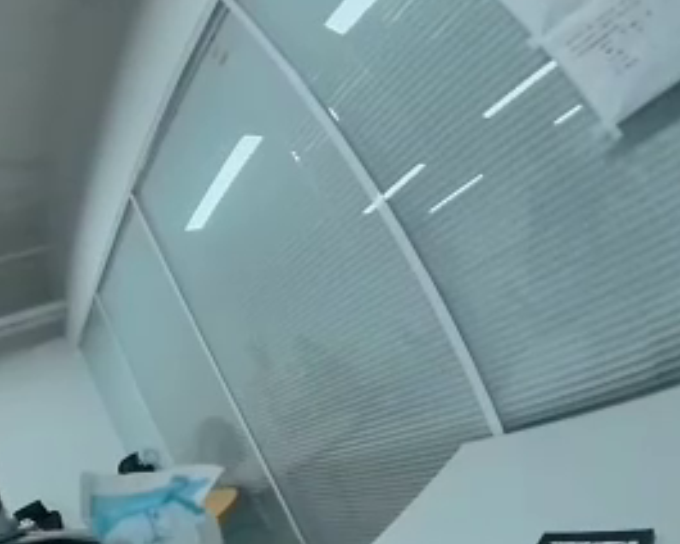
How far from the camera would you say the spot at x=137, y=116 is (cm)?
171.6 centimetres.
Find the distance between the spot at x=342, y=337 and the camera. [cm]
123.2 centimetres.
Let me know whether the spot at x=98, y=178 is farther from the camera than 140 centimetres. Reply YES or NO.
YES.
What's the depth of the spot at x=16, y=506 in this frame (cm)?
205.5 centimetres.
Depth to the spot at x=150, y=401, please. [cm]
224.9 centimetres.
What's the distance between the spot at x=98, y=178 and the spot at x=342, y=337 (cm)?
184.2 centimetres.
